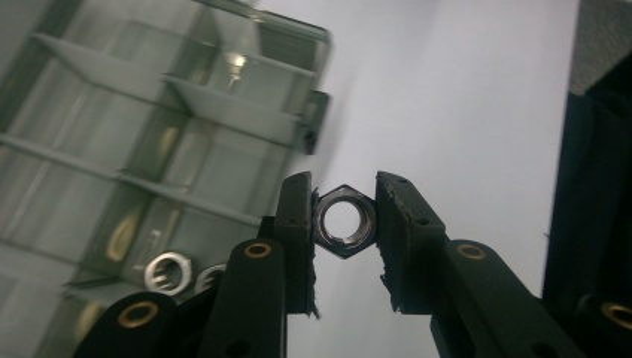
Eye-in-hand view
point x=517, y=81 camera distance	20.4 cm
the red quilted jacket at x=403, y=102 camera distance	can't see any red quilted jacket
farther one between the box at x=149, y=149 and point x=443, y=188	point x=443, y=188
